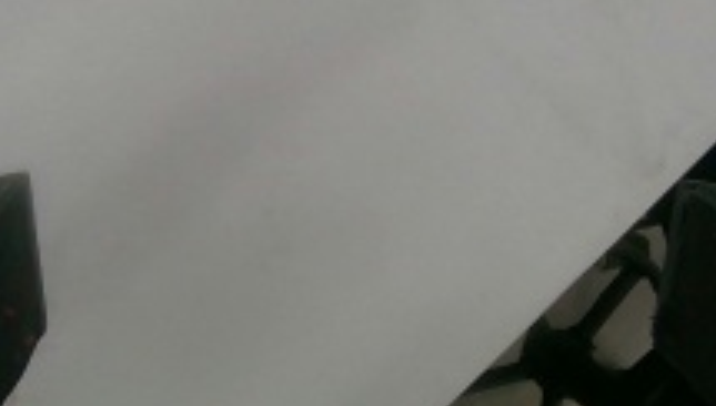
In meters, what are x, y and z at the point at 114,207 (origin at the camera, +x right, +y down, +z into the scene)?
(-0.082, 0.002, 0.238)

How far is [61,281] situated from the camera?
0.23 meters

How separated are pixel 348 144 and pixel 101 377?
0.385 ft

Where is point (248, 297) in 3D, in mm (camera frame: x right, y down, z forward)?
(-39, 33, 253)

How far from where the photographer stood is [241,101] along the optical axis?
0.25 meters

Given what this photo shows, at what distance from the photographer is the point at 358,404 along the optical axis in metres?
0.27

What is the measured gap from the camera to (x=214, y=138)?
0.24 m

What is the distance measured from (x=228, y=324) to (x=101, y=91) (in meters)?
0.09

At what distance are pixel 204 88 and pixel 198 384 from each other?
0.338 ft

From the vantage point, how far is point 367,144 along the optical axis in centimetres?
26.0

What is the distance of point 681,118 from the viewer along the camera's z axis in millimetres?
291

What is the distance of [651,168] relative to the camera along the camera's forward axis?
288 millimetres

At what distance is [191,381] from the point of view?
25.1 cm

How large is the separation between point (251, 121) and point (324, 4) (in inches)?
1.91

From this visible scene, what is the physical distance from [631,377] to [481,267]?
0.49 m

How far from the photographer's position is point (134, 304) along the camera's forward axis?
243 millimetres

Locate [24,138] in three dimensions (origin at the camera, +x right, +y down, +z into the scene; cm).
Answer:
(-11.0, -2.1, 22.8)
